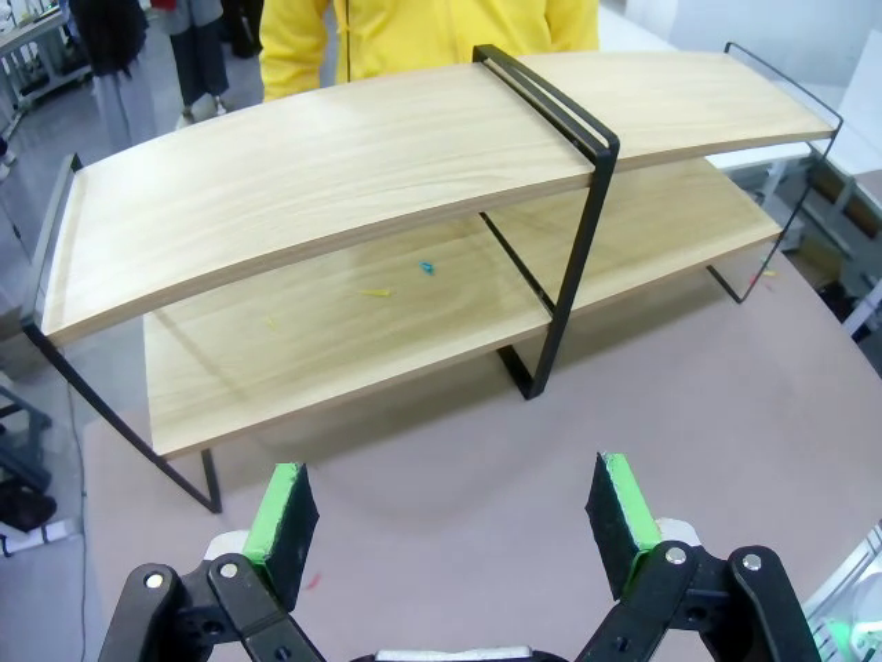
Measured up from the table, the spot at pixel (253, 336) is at 0.156 m.
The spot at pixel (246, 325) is 0.156 m above the table.
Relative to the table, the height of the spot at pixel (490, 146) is 0.339 m.
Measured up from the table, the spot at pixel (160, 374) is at 0.158 m.
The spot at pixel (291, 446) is 0.000 m above the table.
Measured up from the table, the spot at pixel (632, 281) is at 0.158 m.
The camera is 0.547 m above the table.
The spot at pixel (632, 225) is 0.158 m above the table.
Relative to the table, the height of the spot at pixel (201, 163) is 0.338 m.
